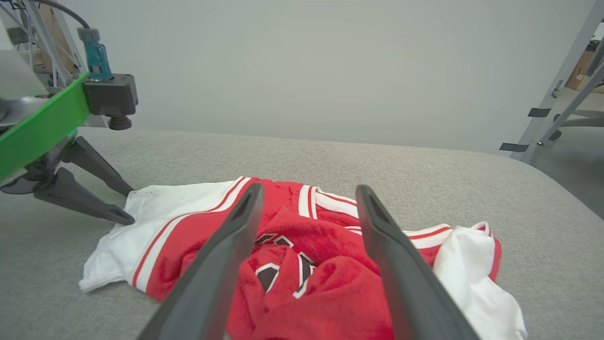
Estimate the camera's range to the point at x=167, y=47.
about 563 millimeters
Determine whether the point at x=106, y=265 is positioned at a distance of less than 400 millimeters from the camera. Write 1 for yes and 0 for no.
1
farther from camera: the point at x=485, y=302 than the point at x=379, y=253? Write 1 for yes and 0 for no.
1
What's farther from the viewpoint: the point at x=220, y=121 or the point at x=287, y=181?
the point at x=220, y=121
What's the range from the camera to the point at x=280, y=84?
about 572 millimeters
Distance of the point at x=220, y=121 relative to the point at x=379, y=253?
about 659 millimeters
